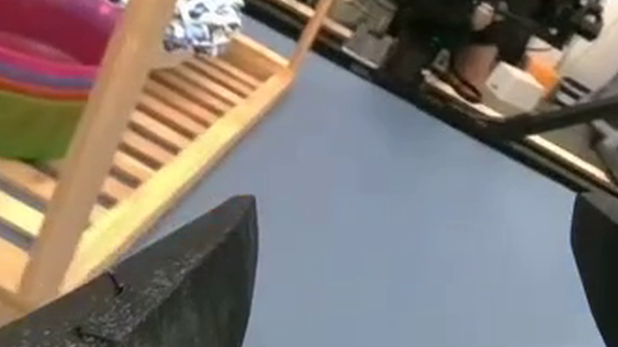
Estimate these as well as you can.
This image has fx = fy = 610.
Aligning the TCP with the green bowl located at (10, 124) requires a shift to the left.
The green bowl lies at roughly 33 cm from the camera.
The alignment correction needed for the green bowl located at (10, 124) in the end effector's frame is 21 cm left and 6 cm down.
